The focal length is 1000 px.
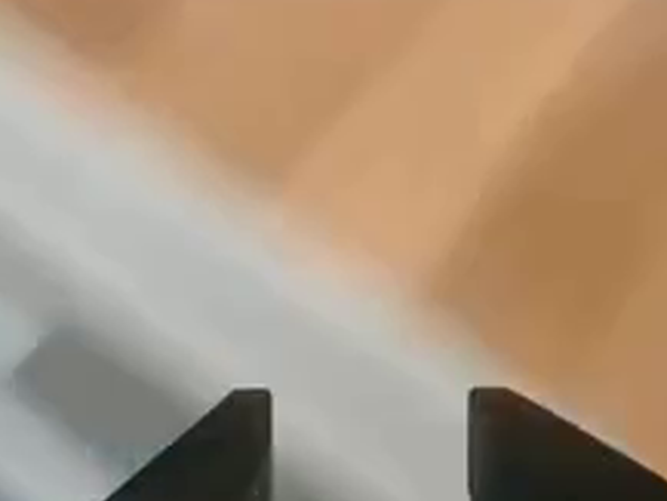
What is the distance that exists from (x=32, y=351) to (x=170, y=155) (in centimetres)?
6.7

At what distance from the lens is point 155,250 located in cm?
24.0

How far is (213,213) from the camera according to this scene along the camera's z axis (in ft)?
0.826

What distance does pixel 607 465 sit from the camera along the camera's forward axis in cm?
8.5

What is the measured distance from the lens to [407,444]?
0.229 m

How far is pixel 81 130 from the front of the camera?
0.254 metres

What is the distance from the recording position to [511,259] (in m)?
0.272

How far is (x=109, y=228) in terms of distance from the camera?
0.240 meters

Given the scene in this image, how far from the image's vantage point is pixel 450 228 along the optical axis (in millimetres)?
271

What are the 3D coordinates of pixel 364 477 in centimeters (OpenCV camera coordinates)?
(0.7, 5.0, 22.1)

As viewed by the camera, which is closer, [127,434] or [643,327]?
[127,434]

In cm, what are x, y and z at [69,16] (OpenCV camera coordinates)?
(-7.3, -6.5, 27.4)

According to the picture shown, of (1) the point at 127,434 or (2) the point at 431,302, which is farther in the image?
(2) the point at 431,302

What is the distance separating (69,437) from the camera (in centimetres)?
20.7

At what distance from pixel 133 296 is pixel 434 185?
92 millimetres

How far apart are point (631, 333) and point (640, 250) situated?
28 mm

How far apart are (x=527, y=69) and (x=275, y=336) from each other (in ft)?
0.427

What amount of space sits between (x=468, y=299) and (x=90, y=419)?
0.103 m

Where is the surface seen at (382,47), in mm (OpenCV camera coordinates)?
(14, -61, 300)

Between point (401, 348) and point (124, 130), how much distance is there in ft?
0.298

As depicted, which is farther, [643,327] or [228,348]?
[643,327]
